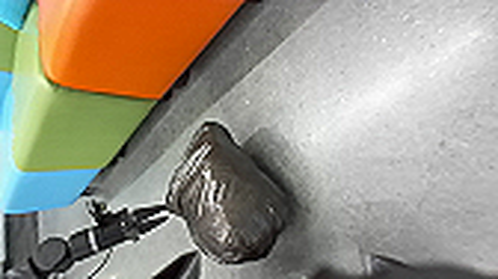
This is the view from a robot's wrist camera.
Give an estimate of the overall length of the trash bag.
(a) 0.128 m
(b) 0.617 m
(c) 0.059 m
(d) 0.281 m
d

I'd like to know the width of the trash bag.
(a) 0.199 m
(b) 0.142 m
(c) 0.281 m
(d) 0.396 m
a

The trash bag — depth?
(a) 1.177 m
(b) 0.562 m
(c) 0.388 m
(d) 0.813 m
b

